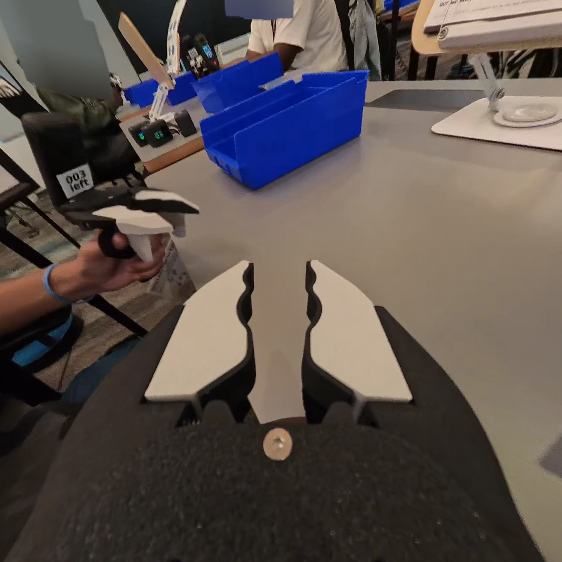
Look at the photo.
How far away from the viewer does the spot at (493, 275) sit?
=> Roughly 217 mm.
how far away is the spot at (495, 226) from the spot at (494, 405)
=> Roughly 193 mm.
What depth would a depth sensor at the camera report for the spot at (323, 107)?
=> Roughly 417 mm.
I need to know: is the spot at (222, 135) nearer the camera than the spot at (494, 405) is? True or false?
=> False.
